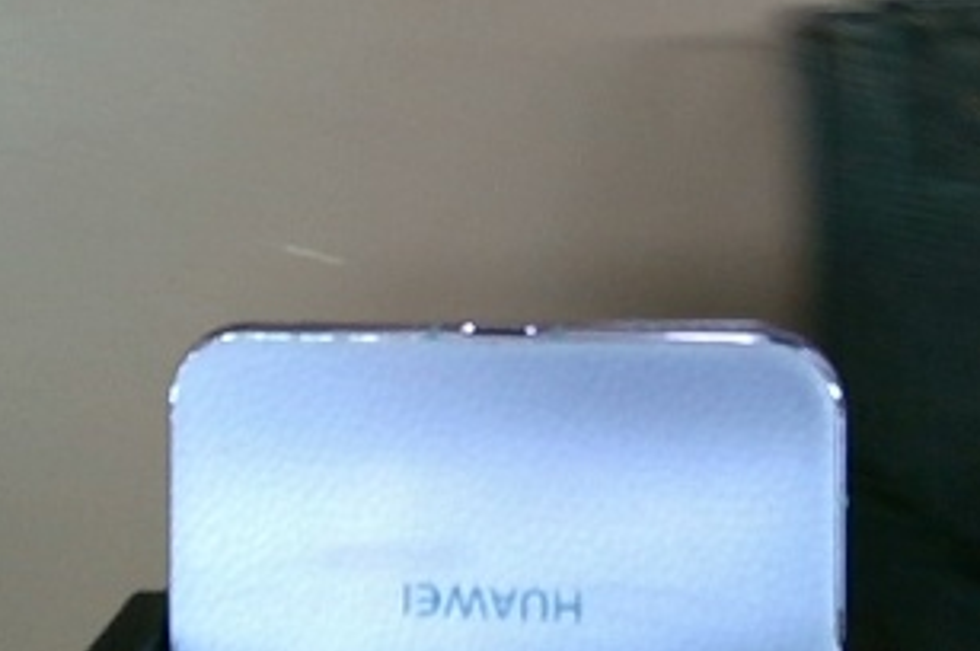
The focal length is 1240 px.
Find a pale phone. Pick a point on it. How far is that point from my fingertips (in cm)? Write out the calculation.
Where the fingertips would meet: at (520, 646), depth ~ 16.4 cm
Pale phone: at (505, 582), depth ~ 13.0 cm
Forward = object depth - fingertip depth = 13.0 - 16.4 = -3.4 cm
Right of the fingertips ~ 0.1 cm
Down from the fingertips ~ -1.9 cm
Total distance = sqrt(forward**2 + right**2 + down**2) = sqrt((-3.4)**2 + 0.1**2 + (-1.9)**2) = 3.9 cm
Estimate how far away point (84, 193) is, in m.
0.367
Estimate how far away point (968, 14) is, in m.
0.411
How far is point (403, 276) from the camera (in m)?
0.385
